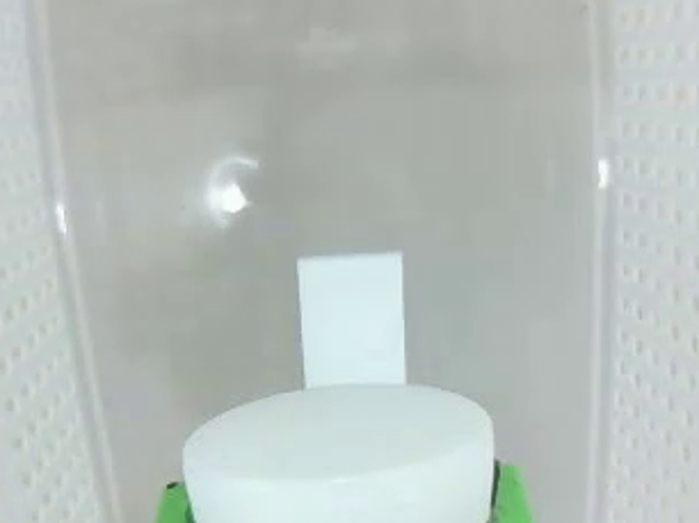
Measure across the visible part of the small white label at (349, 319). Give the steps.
Real size ≈ 3.5 cm
Edges: (300, 322), (402, 317)
Size in the image = √((402 − 300)² + (322 − 317)²) = 102 px
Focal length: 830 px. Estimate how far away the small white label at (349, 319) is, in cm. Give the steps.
Depth = focal length × real size ÷ size in the image = 830 × 3.5 ÷ 102 = 28.5 cm
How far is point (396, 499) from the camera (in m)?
0.12
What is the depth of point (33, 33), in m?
0.25
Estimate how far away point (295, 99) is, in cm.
26.2
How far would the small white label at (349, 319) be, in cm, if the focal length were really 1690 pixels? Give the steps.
Depth = focal length × real size ÷ size in the image = 1690 × 3.5 ÷ 102 = 58.0 cm
